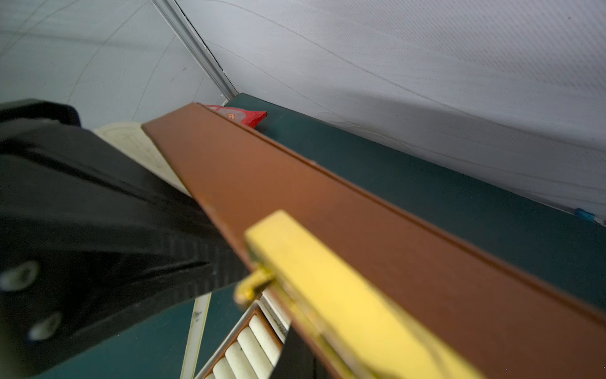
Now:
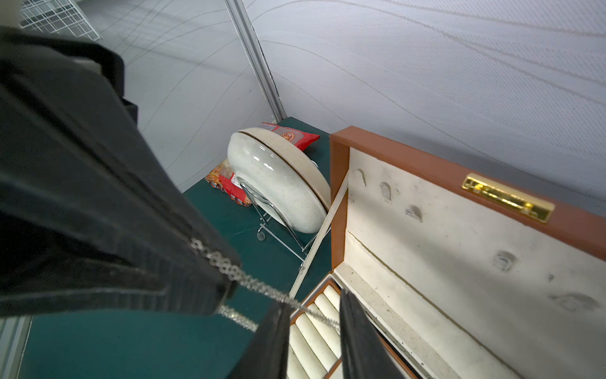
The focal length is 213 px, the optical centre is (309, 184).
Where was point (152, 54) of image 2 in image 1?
[30, 37]
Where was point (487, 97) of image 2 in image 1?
[443, 25]
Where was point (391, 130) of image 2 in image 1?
[341, 93]
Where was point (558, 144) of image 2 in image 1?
[545, 80]
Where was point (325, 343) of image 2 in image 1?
out of view
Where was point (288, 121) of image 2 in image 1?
[239, 98]
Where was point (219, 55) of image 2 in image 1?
[131, 28]
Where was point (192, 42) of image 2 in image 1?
[86, 14]
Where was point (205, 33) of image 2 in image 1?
[101, 0]
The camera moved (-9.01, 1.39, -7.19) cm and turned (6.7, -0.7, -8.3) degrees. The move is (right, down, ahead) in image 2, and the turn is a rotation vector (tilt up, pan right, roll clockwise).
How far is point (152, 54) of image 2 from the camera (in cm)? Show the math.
In image 1: (30, 37)
Lens distortion: small, but non-square pixels can throw off triangulation
Depth by eye ≈ 47.4 cm
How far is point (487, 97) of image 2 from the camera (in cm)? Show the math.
In image 1: (443, 25)
Lens distortion: small, but non-square pixels can throw off triangulation
Depth by eye ≈ 27.2 cm
